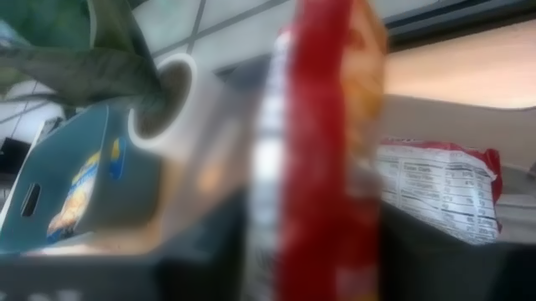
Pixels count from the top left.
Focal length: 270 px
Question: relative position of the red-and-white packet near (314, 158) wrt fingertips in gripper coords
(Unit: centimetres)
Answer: 0.1 centimeters to the right, then 3.0 centimeters up, then 3.4 centimeters back

